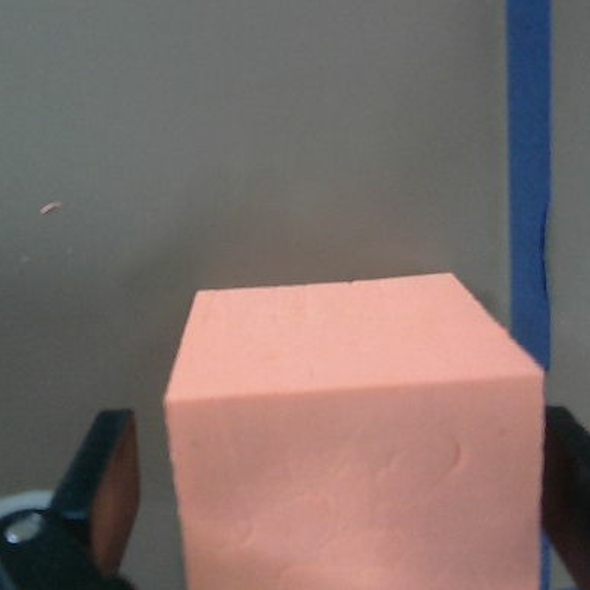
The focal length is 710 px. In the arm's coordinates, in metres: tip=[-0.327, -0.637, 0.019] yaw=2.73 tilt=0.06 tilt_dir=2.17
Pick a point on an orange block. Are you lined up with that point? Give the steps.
Orange block: at (356, 422)
Going straight down, the gripper lands at: (331, 432)
Gap right in the picture ≈ 0.000 m
Gap up in the picture ≈ 0.022 m
Picture right, in the arm's axes = (cos(yaw), sin(yaw)) = (cos(2.73), sin(2.73)) = (-0.916, 0.400)
Picture up, in the arm's axes = (-sin(yaw), cos(yaw)) = (-0.400, -0.916)
Move = gap right · picture right + gap up · picture up = 0.000 · (-0.916, 0.400) + 0.022 · (-0.400, -0.916) = (-0.009, -0.020) m
New position = tip + move = (-0.327, -0.637) + (-0.009, -0.020) = (-0.336, -0.657) m
Length of the move = √((-0.009)² + (-0.020)²) = 0.022 m
Lined up (within 0.02 m)? 0.022 ≥ 0.02, so no
